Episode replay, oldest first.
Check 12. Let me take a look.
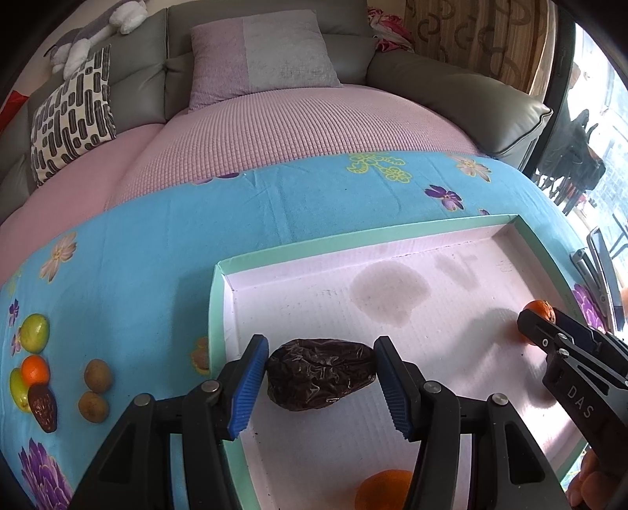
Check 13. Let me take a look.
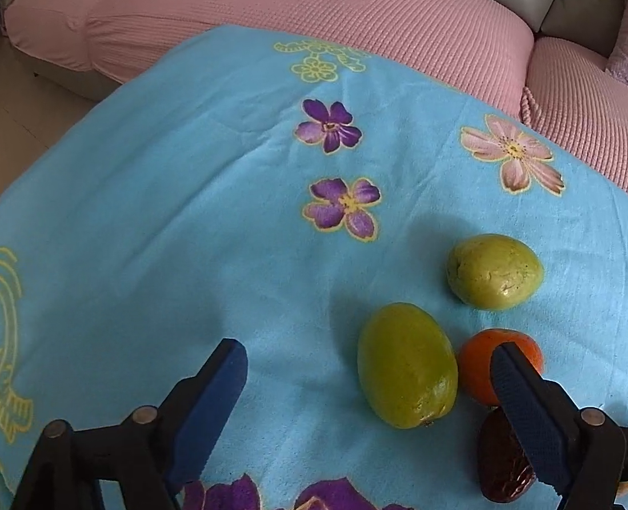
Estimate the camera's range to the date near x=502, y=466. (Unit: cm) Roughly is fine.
11 centimeters
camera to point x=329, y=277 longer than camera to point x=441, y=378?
Yes
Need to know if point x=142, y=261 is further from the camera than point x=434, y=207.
No
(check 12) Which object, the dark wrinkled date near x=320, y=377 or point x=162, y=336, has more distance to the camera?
Point x=162, y=336
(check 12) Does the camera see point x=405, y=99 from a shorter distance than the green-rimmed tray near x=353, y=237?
No
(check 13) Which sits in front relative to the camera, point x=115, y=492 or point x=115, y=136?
Point x=115, y=492
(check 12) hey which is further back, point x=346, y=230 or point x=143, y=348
Point x=346, y=230
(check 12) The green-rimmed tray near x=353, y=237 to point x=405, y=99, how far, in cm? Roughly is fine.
57 centimeters
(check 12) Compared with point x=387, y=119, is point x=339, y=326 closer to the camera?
Yes
